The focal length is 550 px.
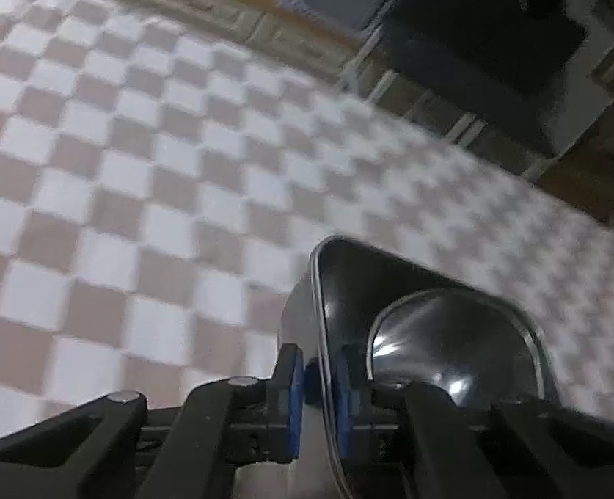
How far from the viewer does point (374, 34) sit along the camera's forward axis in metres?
2.004

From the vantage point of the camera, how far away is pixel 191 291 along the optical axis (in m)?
0.345

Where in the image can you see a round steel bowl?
(452, 348)

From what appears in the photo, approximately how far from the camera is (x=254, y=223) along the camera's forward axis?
0.413m

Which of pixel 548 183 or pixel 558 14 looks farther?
pixel 548 183

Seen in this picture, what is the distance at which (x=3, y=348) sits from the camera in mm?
256

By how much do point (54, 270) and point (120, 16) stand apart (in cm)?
31.6

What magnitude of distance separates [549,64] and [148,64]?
6.763 ft

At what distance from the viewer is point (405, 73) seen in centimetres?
174.9

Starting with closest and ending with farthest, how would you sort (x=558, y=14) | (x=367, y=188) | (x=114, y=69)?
1. (x=114, y=69)
2. (x=367, y=188)
3. (x=558, y=14)

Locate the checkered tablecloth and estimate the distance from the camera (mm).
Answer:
(31, 165), 337 mm

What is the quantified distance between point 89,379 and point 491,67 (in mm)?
2138

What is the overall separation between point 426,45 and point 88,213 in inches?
72.97

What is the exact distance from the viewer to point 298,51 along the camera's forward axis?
2075 mm

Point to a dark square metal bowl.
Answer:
[358,285]

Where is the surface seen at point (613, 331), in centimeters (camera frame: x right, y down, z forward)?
(38.0, 10.5, 60.2)

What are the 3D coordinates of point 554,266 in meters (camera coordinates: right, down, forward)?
(0.300, 0.023, 0.620)

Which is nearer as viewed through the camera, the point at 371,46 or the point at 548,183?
the point at 371,46

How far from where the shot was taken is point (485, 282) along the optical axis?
1.712 feet

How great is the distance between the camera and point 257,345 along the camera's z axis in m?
0.344
